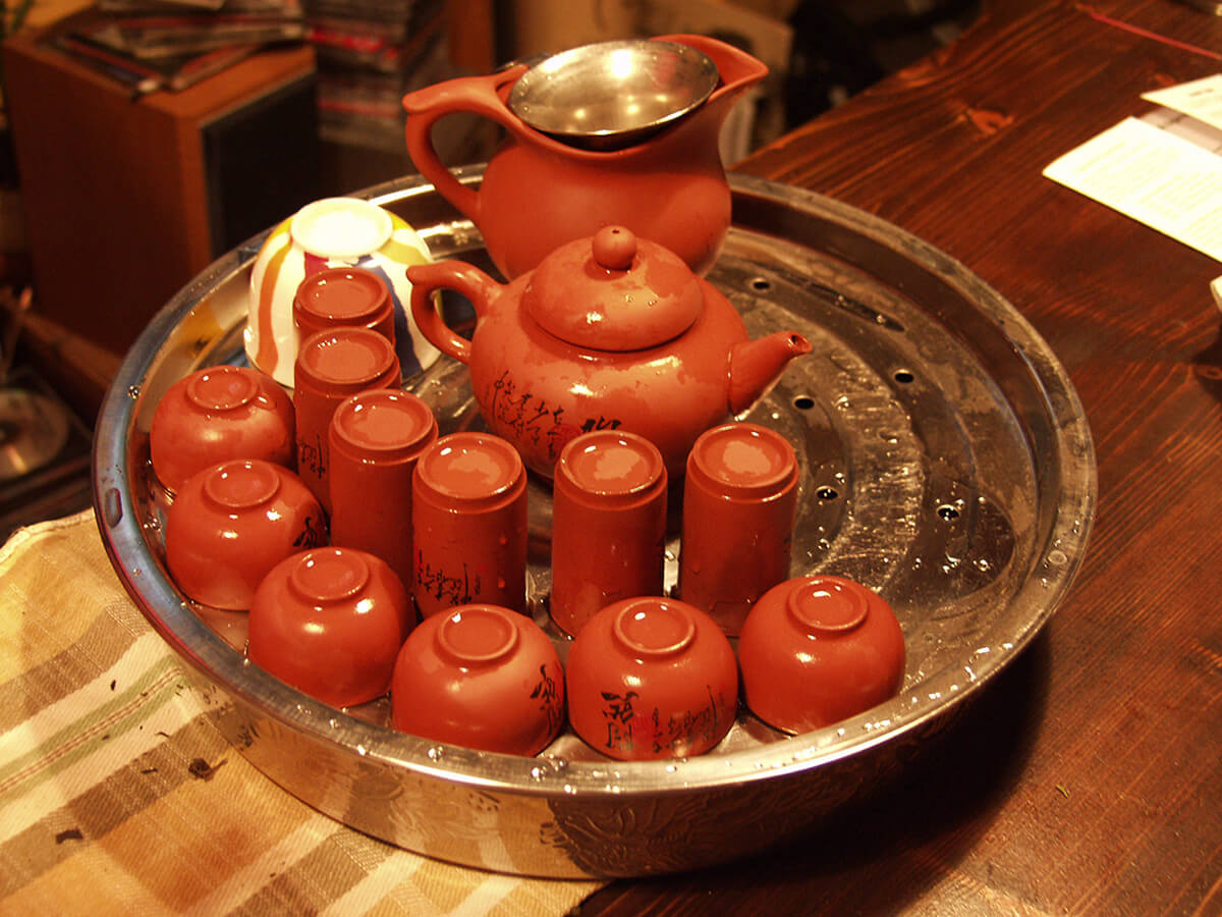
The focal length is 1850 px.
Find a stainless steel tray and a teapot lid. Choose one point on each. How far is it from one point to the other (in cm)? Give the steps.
Stainless steel tray: at (879, 513), depth ~ 63.0 cm
Teapot lid: at (613, 292), depth ~ 57.1 cm
Difference in the image plane ~ 11.4 cm
Depth difference = 63.0 - 57.1 = 5.9 cm
Distance = sqrt(difference in the image plane**2 + depth difference**2) = sqrt(11.4**2 + 5.9**2) = 12.8 cm
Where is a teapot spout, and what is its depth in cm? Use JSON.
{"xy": [760, 366], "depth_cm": 58.6}
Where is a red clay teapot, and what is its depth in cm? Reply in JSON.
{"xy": [601, 347], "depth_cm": 57.5}
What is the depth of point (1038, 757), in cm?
58.2
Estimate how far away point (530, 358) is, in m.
0.58
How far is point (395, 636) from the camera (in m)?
0.54
